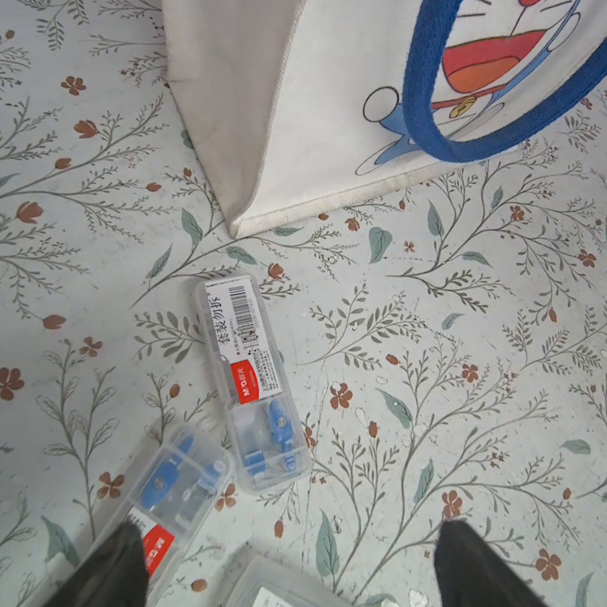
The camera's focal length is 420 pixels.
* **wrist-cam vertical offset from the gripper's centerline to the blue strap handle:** 92mm up
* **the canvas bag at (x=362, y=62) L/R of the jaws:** right
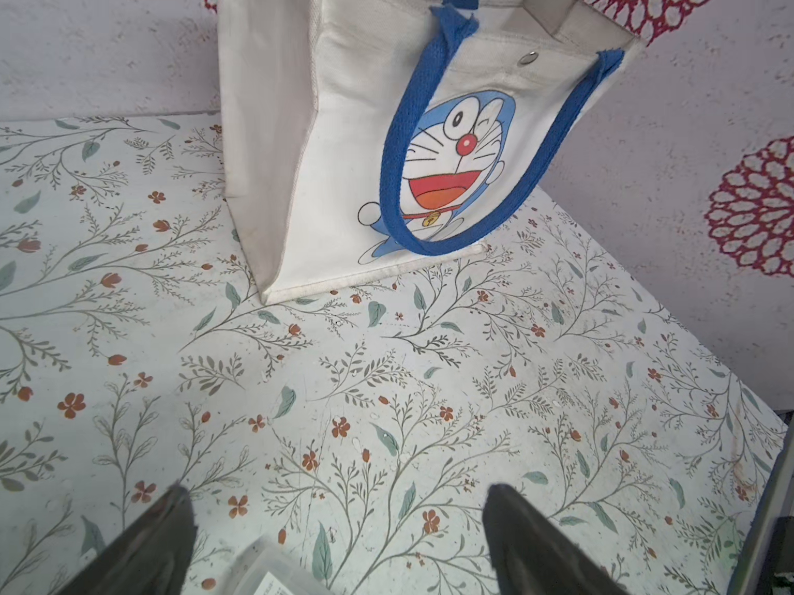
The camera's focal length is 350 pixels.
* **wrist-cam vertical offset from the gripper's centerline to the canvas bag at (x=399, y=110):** 92mm up
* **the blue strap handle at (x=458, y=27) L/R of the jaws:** right
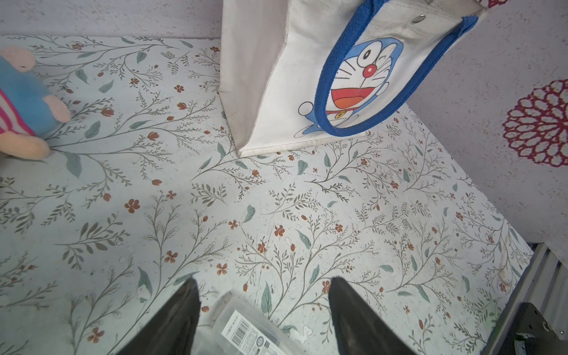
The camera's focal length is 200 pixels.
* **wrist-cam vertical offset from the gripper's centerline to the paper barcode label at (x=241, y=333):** 147mm down
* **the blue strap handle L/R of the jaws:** right
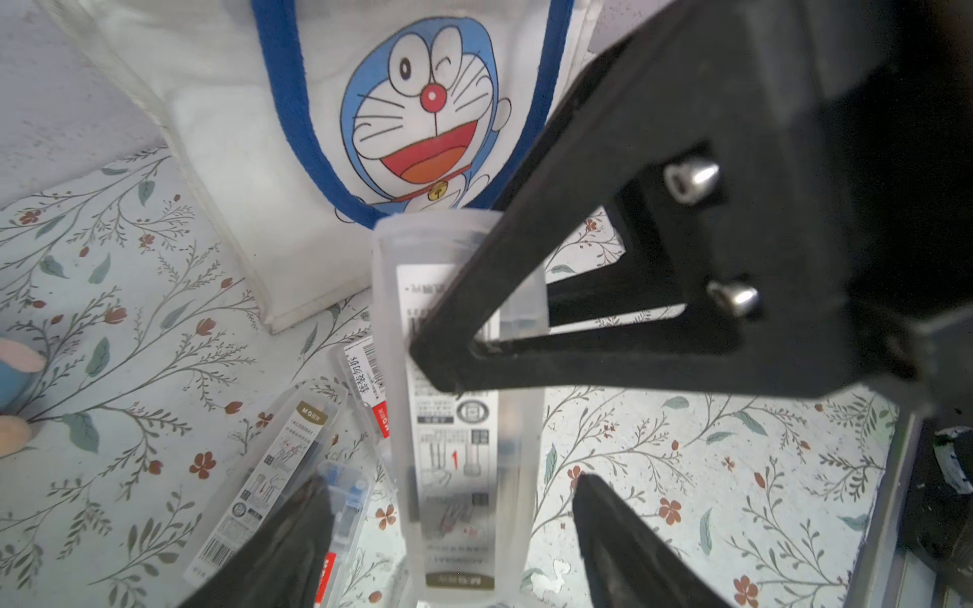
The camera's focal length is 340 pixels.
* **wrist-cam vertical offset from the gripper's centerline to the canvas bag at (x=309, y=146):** 77mm up
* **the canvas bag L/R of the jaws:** left
